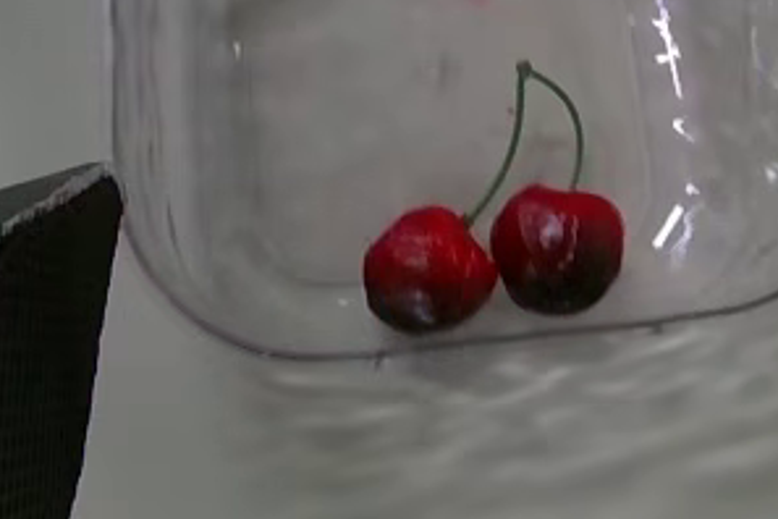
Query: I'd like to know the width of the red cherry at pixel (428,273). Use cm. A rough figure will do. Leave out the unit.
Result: 3
